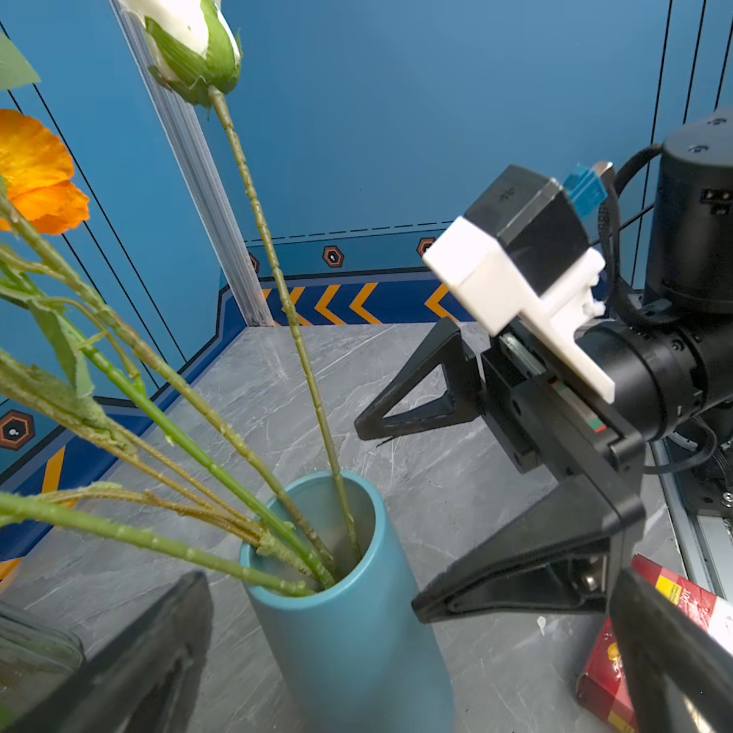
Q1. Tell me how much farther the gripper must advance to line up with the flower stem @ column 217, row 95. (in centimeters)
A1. 18.8 centimeters

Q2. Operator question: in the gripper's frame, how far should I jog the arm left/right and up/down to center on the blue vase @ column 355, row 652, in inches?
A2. 1.0 inches to the left and 4.4 inches down

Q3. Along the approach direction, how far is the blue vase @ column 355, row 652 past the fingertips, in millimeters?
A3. 51 millimeters

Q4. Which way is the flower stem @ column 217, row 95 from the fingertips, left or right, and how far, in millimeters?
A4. 98 millimeters to the left

